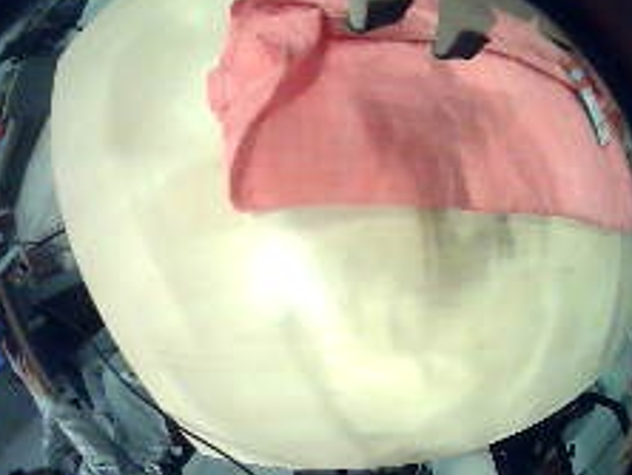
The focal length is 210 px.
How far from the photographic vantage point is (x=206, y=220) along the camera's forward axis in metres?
0.140

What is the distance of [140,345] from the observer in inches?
6.70

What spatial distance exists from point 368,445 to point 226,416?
0.171m

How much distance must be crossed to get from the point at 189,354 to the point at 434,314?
21.7 centimetres

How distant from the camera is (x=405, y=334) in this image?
136 mm

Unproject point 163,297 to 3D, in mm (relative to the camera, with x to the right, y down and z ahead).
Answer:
(-135, 47, 154)

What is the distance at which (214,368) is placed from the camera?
0.528ft

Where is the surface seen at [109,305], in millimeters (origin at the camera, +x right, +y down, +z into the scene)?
(-237, 63, 167)

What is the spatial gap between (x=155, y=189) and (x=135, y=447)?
1.079 metres

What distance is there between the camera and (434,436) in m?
0.148

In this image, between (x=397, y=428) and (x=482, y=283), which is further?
(x=397, y=428)

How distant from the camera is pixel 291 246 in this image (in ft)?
0.446

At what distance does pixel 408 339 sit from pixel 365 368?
0.040 meters

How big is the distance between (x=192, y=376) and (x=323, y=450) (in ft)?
0.587

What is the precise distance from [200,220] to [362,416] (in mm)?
221

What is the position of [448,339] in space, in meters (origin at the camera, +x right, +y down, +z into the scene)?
(0.101, 0.069, 0.133)

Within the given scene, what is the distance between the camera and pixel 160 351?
167 millimetres

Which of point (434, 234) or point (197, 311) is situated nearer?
point (434, 234)

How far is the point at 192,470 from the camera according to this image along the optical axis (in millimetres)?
787

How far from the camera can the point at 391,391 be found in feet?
0.473
